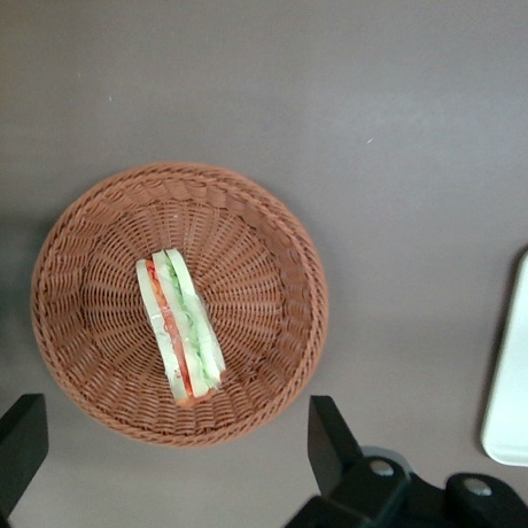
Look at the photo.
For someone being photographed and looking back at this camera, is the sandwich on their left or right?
right
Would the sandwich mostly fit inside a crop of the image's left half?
yes
